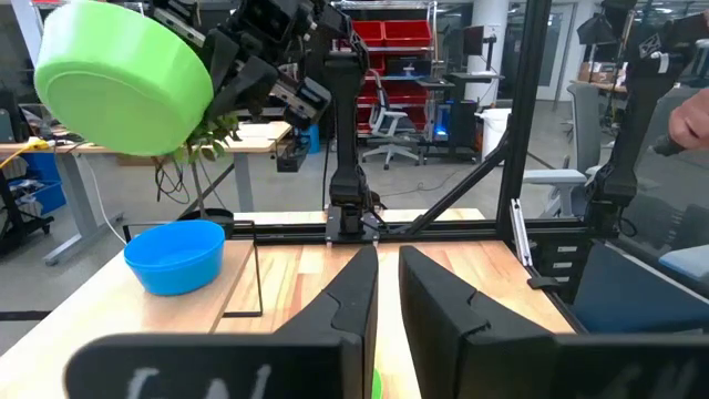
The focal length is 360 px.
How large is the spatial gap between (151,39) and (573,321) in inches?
27.23

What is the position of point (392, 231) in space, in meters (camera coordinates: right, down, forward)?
(0.085, 0.067, 0.866)

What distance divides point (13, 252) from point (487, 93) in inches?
180.05

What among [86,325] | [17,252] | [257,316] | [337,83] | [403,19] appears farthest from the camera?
[403,19]

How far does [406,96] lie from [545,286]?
4.277 meters

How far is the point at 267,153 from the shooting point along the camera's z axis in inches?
80.31

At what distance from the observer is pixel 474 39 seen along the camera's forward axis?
12.398 ft

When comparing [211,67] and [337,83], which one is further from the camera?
[337,83]

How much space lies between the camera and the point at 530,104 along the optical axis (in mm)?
739

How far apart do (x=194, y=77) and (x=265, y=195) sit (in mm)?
3207

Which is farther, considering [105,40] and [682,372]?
[105,40]

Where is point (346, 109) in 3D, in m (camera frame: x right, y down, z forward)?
(-0.022, -0.187, 0.714)

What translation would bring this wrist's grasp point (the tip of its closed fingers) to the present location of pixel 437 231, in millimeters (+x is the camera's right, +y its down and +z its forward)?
(184, 49, 767)

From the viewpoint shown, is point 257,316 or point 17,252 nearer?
point 257,316

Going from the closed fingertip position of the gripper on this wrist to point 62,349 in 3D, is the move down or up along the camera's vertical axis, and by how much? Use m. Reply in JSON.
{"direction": "down", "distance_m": 0.130}

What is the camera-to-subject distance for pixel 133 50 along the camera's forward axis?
23.2 cm

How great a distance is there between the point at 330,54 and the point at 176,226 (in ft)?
1.315

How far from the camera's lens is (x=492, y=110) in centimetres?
419.9

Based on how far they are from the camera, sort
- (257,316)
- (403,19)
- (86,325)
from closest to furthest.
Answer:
(86,325)
(257,316)
(403,19)

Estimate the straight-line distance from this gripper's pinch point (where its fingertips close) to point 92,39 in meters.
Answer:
0.244

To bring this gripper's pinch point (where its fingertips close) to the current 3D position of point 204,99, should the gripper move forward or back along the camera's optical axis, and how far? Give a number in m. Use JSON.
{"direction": "forward", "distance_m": 0.180}

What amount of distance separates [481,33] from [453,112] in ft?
3.041

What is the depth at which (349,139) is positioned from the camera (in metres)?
0.747

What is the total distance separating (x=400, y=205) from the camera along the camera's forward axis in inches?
127.39

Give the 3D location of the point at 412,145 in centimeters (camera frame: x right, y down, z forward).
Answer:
(69.9, -72.7, 455.1)

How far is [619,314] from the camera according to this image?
1063 millimetres

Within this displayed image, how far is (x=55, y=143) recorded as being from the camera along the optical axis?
2045 mm
